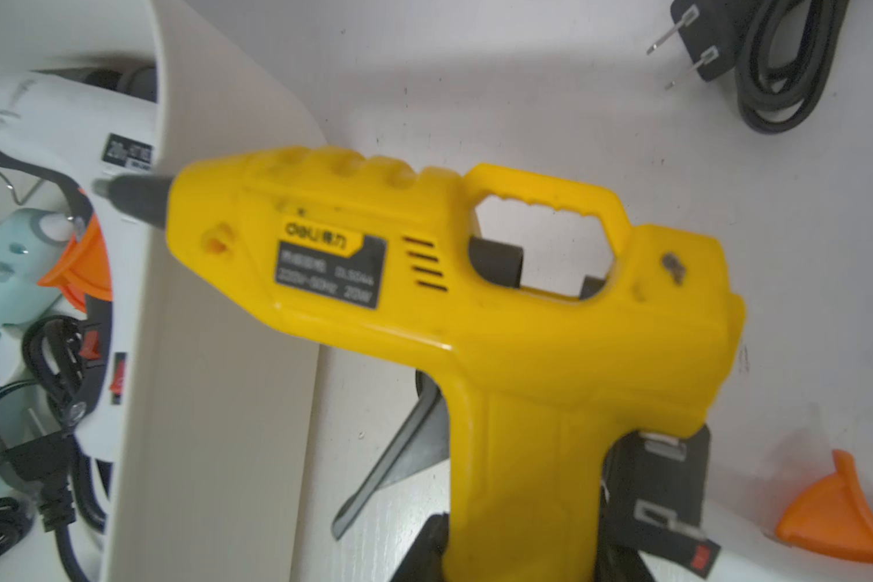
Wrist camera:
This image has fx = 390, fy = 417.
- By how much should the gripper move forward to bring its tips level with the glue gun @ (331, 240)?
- 0.5 cm.
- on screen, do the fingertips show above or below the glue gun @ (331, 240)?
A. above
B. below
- B.
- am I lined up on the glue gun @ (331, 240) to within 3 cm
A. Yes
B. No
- B.
